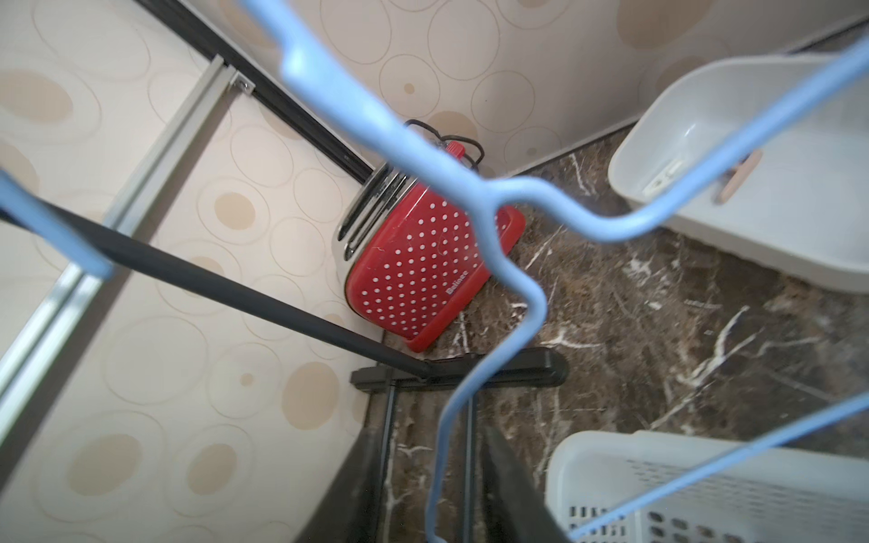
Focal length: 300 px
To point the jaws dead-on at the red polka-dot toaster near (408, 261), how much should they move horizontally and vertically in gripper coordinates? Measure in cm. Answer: 3.0 centimetres left, then 8.8 centimetres down
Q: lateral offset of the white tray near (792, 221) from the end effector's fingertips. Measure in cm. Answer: 33.2 centimetres right
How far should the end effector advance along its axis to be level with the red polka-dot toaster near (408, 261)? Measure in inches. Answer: approximately 12.4 inches
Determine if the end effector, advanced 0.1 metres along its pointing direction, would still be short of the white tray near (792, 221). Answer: yes
